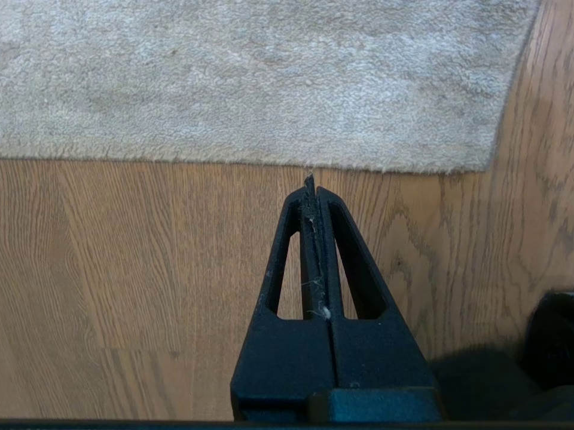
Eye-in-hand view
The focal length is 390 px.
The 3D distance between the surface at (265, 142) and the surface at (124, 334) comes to 34 centimetres.
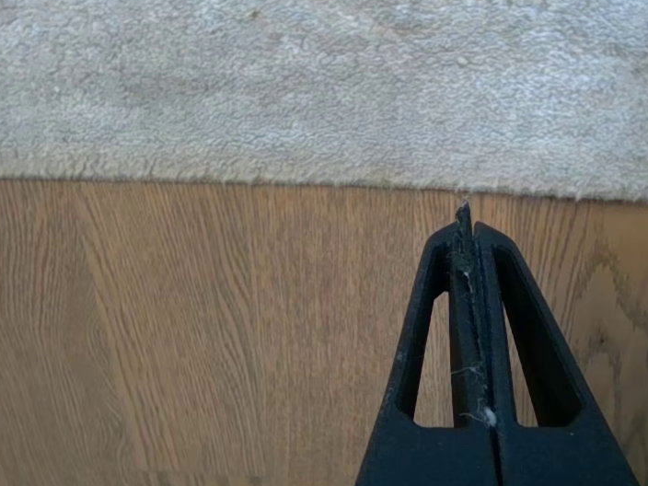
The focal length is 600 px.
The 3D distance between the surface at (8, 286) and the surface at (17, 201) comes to 8 centimetres.
